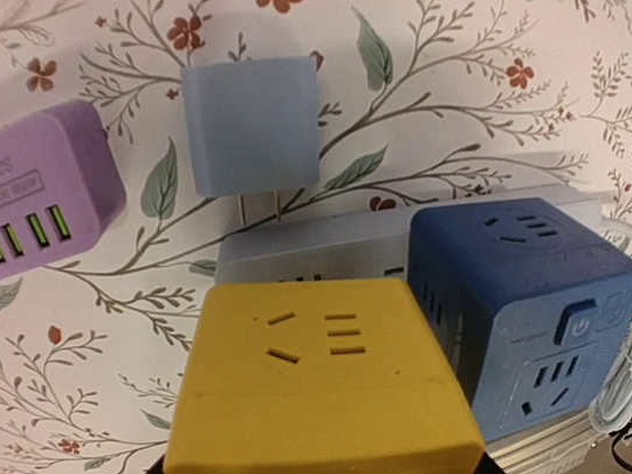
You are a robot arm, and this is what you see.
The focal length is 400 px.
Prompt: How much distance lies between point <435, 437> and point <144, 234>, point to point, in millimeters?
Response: 131 mm

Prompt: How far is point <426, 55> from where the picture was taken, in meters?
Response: 0.140 m

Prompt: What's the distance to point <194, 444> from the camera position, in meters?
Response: 0.062 m

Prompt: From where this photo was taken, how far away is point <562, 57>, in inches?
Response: 5.8 in

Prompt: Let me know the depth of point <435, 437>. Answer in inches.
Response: 2.5 in

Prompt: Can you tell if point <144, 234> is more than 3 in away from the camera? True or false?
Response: True

